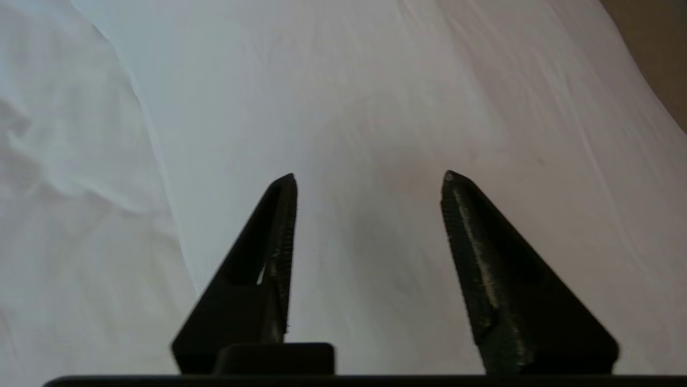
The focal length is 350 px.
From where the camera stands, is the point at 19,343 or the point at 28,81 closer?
the point at 19,343

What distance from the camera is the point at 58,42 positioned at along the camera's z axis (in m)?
0.325

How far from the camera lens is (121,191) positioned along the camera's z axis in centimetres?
30.2

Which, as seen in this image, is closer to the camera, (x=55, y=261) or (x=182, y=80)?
(x=55, y=261)

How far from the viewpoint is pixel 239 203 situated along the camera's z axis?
0.316m

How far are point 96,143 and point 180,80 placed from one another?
0.095 m

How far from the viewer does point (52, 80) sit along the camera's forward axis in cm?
31.5

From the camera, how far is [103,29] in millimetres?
336

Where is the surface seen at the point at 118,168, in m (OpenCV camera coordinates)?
(-0.201, -0.024, 0.306)

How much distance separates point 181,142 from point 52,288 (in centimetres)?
15.4

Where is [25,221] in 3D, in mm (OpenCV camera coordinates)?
(-261, 21, 281)

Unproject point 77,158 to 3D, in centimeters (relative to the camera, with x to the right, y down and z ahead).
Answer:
(-23.5, -3.3, 30.3)

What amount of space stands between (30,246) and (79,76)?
0.159 m

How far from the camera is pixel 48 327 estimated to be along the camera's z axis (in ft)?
0.865

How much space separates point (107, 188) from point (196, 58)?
149 millimetres

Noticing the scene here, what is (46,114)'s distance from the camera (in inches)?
12.08

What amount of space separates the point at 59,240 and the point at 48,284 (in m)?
0.035

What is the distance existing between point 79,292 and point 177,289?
74mm

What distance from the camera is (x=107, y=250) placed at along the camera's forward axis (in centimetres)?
28.6

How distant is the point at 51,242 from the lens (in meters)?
0.280
